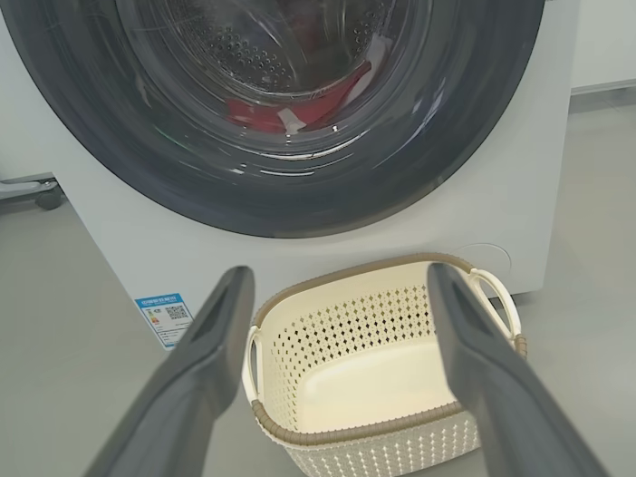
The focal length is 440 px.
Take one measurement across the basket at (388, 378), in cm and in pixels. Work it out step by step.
True span ≈ 23.3 cm
Opposite edges: (356, 267), (415, 470)
Span in pixels = √((415 − 356)² + (470 − 267)²) = 211 px
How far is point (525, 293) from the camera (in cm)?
65.6
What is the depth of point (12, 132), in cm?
102.3
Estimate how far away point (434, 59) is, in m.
0.429
